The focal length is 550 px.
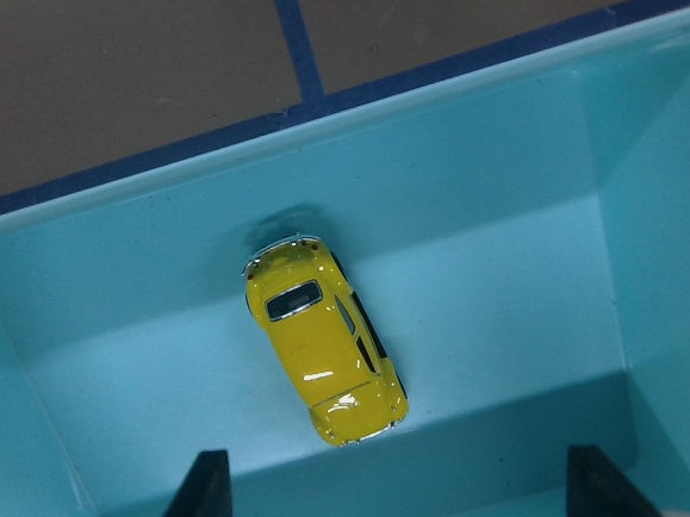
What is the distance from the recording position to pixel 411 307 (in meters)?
0.272

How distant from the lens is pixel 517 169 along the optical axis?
0.252 m

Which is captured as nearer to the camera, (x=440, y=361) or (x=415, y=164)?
(x=415, y=164)

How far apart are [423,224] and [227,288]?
3.90 inches

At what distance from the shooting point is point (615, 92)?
22.2 centimetres

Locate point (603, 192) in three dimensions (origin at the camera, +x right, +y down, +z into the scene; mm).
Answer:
(119, -30, 253)

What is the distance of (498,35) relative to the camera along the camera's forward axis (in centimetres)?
23.9

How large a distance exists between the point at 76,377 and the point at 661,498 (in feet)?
1.003

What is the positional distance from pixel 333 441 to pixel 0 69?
0.227 meters

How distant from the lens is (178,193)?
0.255m

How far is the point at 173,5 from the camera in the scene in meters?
0.241

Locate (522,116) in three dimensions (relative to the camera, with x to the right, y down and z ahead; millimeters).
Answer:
(79, -63, 245)

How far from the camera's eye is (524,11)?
237 mm

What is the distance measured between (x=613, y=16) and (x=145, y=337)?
10.26 inches

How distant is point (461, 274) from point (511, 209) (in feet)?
0.127

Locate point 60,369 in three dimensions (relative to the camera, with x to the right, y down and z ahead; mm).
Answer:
(-143, 56, 279)

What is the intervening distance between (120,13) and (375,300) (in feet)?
0.567

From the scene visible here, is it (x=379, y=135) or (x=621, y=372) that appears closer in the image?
(x=379, y=135)

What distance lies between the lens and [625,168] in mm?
232

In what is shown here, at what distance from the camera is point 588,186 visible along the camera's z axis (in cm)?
25.5

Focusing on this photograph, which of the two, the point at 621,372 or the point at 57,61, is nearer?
the point at 57,61
